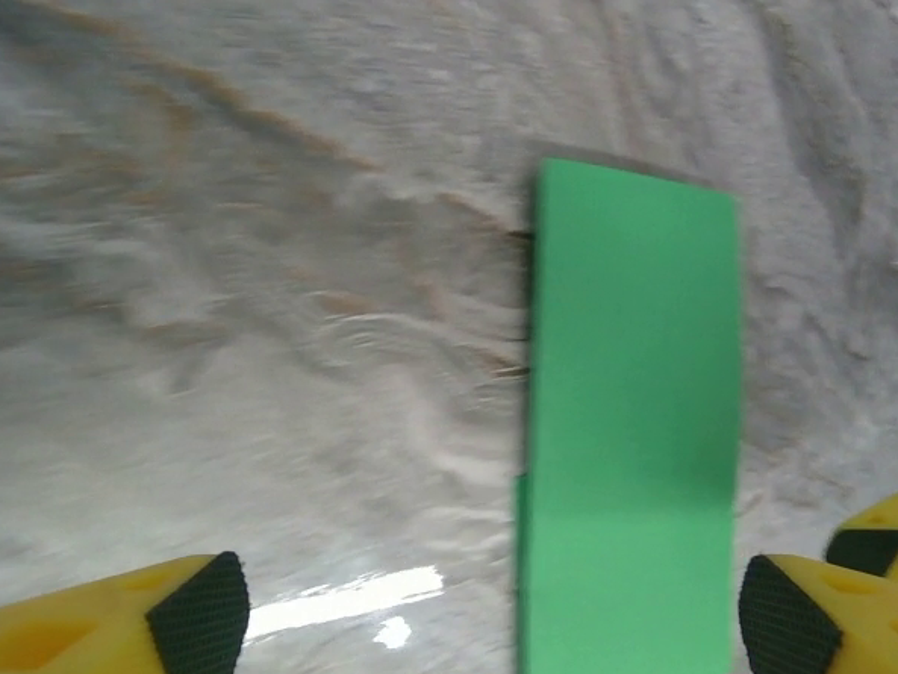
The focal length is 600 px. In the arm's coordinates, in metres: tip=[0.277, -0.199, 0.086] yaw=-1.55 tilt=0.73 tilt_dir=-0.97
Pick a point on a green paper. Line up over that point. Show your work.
Green paper: pixel (630, 485)
Where the gripper would land: (320, 484)
Gap right in the picture ≈ 0.112 m
Gap up in the picture ≈ -0.017 m
Picture right, in the arm's axes = (cos(yaw), sin(yaw)) = (cos(-1.55), sin(-1.55)) = (0.021, -1.000)
Picture up, in the arm's axes = (-sin(yaw), cos(yaw)) = (1.000, 0.021)
Move = gap right × picture right + gap up × picture up = 0.112 × (0.021, -1.000) + (-0.017) × (1.000, 0.021) = (-0.015, -0.112) m
New position = tip + move = (0.277, -0.199) + (-0.015, -0.112) = (0.262, -0.311) m
Distance to move = √((-0.015)² + (-0.112)²) = 0.113 m
Lined up before moving (within 0.02 m)? 0.113 ≥ 0.02, so no
